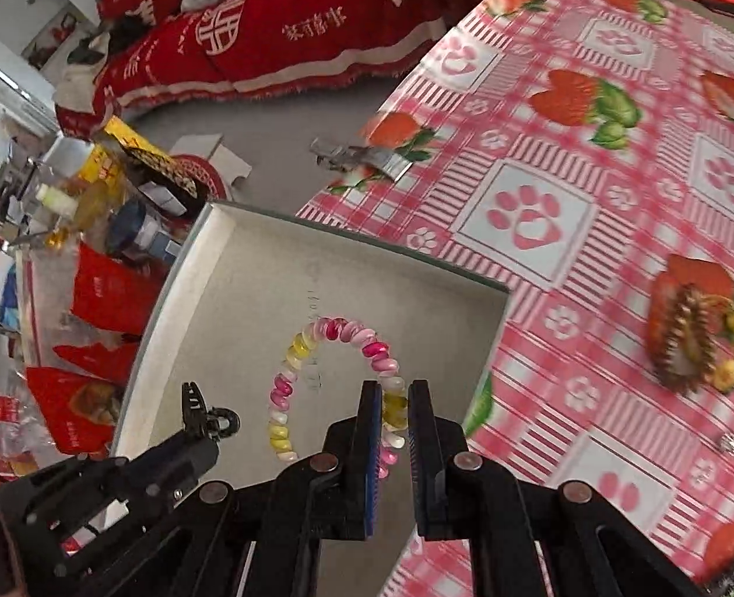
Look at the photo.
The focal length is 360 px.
**In terms of distance from the camera, does the spot at (146,58) exceed the spot at (584,377)?
A) No
B) Yes**
B)

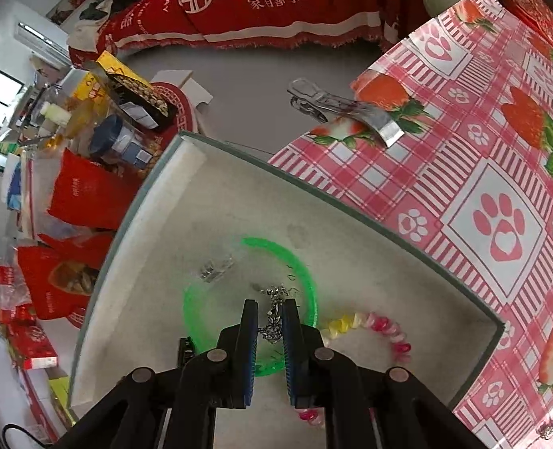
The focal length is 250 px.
**In terms of distance from the camera, does the spot at (290,45) exceed the silver earring at pixel (274,317)?
A) Yes
B) No**
A)

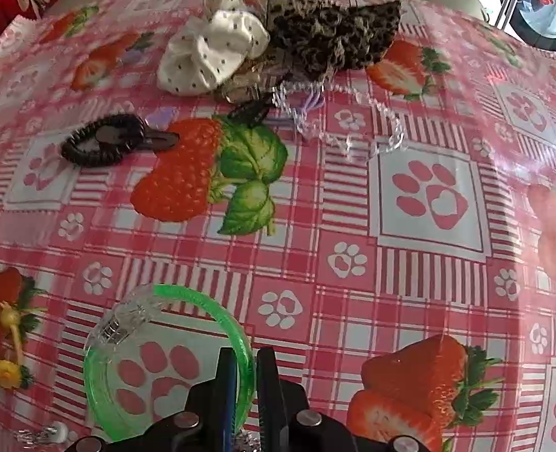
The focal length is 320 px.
**In terms of distance from the camera, does the spot at (273,43) exceed the spot at (190,206)?
A) No
B) Yes**
B)

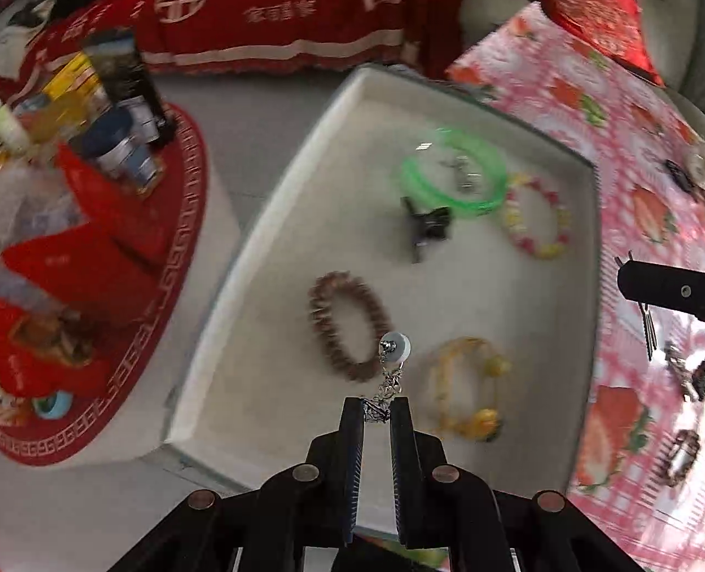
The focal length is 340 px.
**In terms of distance from the camera, does the white tray at pixel (264,253) exceed the dangling earring at pixel (393,349)?
A) Yes
B) No**
A)

